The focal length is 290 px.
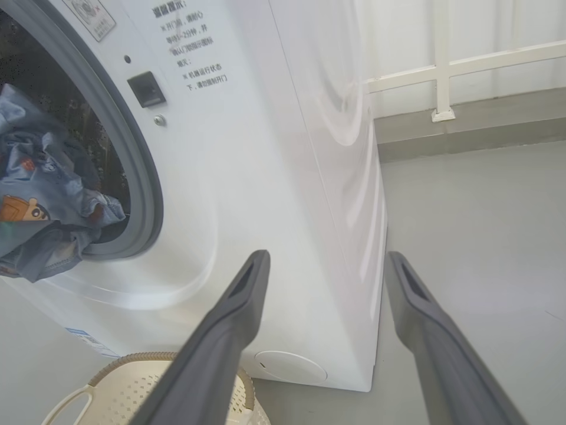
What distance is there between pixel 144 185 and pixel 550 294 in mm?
587

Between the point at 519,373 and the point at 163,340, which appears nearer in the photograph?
the point at 519,373

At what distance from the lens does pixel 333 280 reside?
0.878 ft

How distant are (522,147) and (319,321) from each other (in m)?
0.824

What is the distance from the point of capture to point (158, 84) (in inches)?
8.54

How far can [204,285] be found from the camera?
1.052 feet

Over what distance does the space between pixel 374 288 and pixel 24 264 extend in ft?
1.475

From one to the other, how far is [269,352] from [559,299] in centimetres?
45.3

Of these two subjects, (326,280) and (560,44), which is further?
(560,44)

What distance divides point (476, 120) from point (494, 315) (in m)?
0.637

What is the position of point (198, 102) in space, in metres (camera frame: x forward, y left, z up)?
(0.192, 0.051, 0.067)

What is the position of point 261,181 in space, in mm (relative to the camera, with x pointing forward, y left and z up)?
(211, 15, 22)

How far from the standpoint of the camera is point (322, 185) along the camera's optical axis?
25.6 centimetres

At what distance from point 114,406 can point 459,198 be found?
78.9 centimetres

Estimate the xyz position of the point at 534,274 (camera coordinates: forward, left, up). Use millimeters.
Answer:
(441, -432, -105)

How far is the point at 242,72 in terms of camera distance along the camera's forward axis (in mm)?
171

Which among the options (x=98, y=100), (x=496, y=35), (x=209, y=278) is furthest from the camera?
(x=496, y=35)

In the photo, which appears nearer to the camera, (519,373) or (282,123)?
(282,123)

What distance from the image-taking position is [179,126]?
222mm

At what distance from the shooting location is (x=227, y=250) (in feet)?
0.895

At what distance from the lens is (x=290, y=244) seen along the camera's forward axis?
240 millimetres

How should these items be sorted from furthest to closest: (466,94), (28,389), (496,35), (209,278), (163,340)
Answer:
(466,94), (496,35), (28,389), (163,340), (209,278)

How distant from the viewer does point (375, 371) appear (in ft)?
1.360
